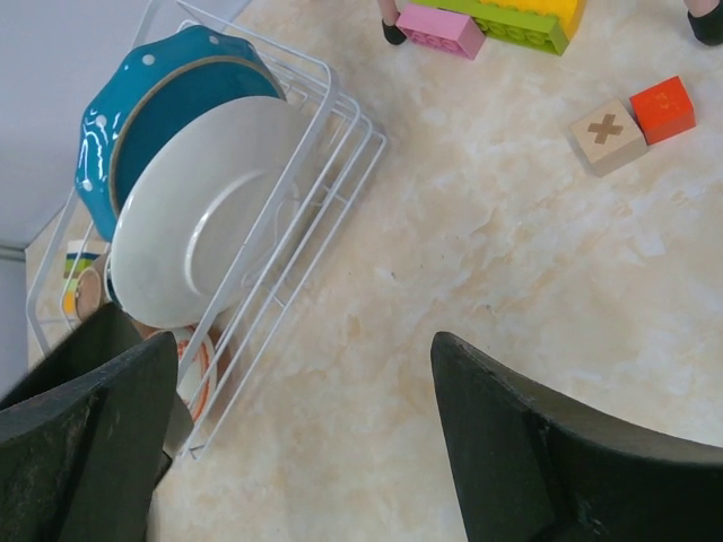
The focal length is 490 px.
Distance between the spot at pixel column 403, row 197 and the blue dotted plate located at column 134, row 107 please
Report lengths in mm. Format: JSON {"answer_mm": 216}
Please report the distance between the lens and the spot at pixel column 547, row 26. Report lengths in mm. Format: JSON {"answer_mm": 333}
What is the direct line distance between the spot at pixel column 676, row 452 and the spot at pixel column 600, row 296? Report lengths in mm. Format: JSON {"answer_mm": 274}
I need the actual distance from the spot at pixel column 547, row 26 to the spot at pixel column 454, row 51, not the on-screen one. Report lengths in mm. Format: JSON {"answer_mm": 84}
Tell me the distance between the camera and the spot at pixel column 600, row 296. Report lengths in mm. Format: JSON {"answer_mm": 319}
